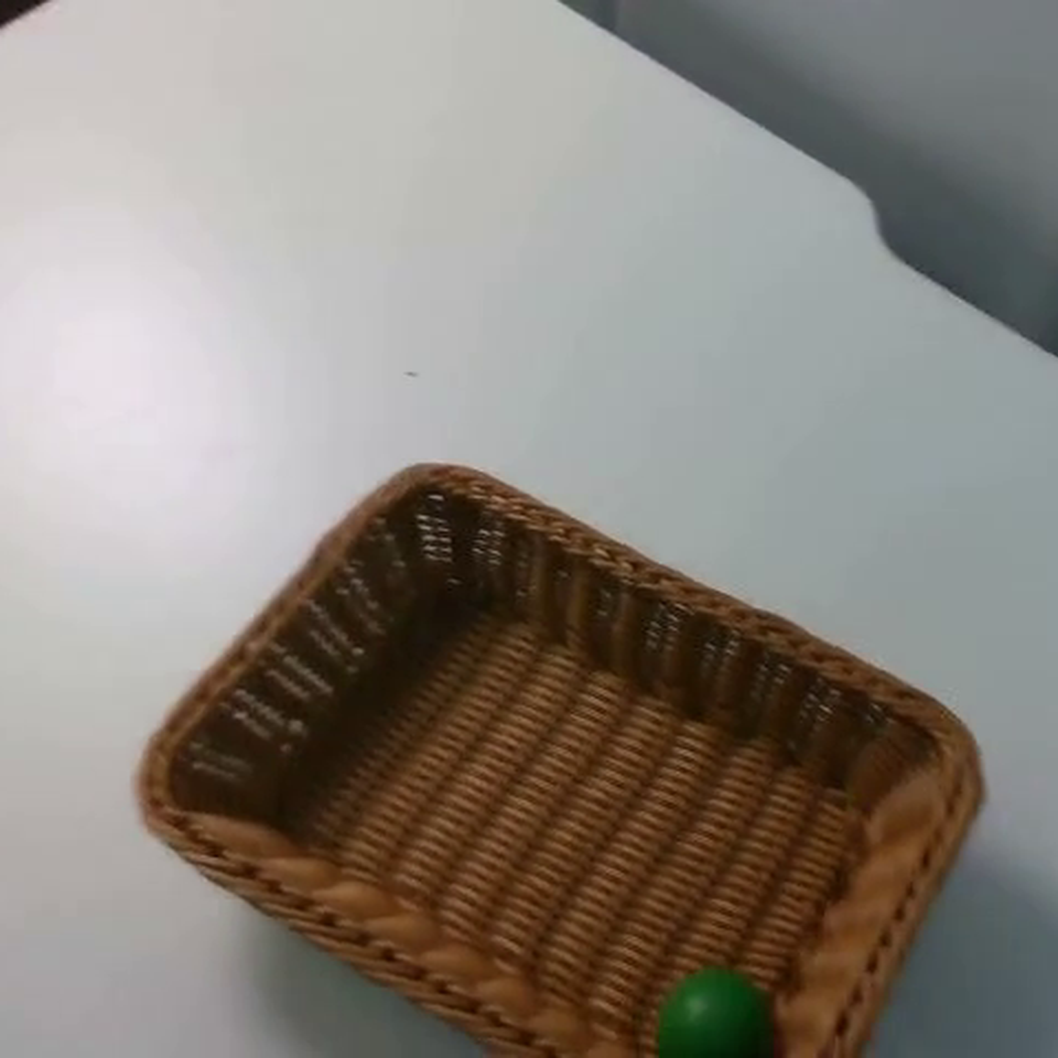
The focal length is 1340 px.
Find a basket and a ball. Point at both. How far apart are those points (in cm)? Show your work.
Basket: at (911, 834), depth ~ 51.9 cm
Ball: at (713, 1019), depth ~ 50.6 cm
Gap in the image plane ~ 10.2 cm
Depth gap = 51.9 - 50.6 = 1.3 cm
Distance = sqrt(gap in the image plane**2 + depth gap**2) = sqrt(10.2**2 + 1.3**2) = 10.3 cm
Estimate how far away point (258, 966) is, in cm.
55.1
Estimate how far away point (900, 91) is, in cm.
77.9
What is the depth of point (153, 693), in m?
0.613
